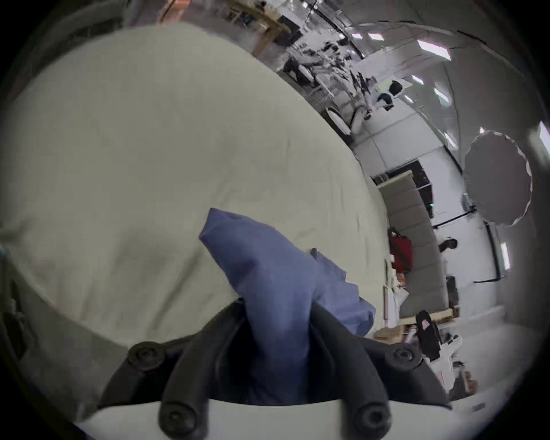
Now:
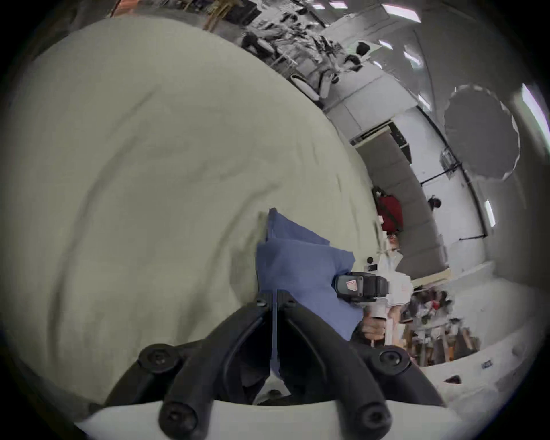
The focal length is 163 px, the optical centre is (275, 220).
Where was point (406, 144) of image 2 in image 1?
[428, 184]
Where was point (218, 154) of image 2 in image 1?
[281, 205]
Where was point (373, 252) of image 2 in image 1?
[381, 286]
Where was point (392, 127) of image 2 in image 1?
[415, 168]
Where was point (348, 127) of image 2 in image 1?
[374, 163]
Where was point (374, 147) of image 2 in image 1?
[395, 189]
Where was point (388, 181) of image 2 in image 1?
[404, 223]
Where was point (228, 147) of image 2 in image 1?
[286, 201]
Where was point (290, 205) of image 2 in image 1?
[319, 243]
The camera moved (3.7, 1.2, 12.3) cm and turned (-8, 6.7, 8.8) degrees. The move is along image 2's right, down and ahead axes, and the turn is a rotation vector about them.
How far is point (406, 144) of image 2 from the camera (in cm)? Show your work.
Same point in image 1: (428, 184)
Lens distortion: too large to triangulate
Estimated depth: about 288.1 cm
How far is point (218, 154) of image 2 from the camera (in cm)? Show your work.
Same point in image 1: (281, 205)
Lens distortion: too large to triangulate
Estimated depth: about 18.3 cm
